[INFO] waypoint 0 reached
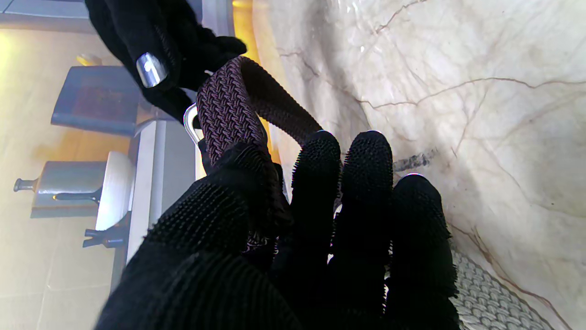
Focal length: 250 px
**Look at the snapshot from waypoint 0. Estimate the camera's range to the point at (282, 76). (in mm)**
approx. 504 mm

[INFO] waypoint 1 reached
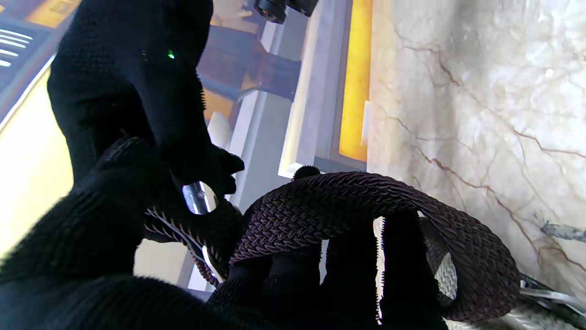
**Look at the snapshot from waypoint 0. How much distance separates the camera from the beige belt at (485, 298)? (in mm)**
approx. 118 mm

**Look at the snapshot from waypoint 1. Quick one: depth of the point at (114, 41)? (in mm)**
approx. 105 mm

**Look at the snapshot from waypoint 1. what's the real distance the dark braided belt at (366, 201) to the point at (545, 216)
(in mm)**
approx. 161 mm

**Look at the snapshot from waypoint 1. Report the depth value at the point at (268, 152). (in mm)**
approx. 488 mm

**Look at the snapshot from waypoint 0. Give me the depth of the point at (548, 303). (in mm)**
approx. 104 mm

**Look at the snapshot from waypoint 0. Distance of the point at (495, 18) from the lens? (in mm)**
approx. 116 mm

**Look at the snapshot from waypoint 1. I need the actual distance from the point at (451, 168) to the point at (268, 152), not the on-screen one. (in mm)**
approx. 308 mm

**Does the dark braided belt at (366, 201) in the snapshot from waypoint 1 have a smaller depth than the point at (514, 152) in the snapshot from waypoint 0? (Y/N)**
Y

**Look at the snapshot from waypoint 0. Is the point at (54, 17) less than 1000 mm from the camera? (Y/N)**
Y

